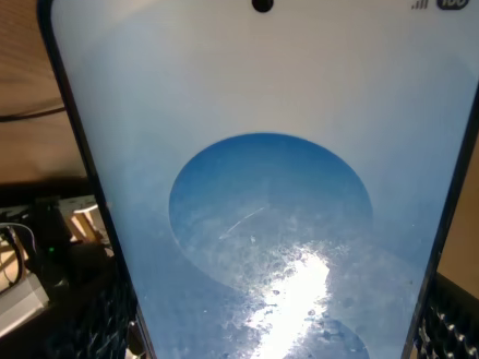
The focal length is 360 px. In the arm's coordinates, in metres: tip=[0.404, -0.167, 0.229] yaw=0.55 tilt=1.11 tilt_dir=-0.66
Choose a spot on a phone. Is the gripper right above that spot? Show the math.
Phone: at (276, 87)
Going straight down, the gripper lands at: (272, 288)
Gap right in the image: about 0.026 m
Gap up in the image: about 0.036 m
Image right, in the arm's axes = (cos(yaw), sin(yaw)) = (cos(0.55), sin(0.55)) = (0.853, 0.523)
Image up, in the arm's axes = (-sin(yaw), cos(yaw)) = (-0.523, 0.853)
Move = gap right * image right + gap up * image up = 0.026 * (0.853, 0.523) + 0.036 * (-0.523, 0.853) = (0.003, 0.044) m
Target = tip + move = (0.404, -0.167) + (0.003, 0.044) = (0.407, -0.123) m
Distance to move = sqrt(0.003^2 + 0.044^2) = 0.044 m
Lined up (within 0.02 m)? 0.044 >= 0.02, so no
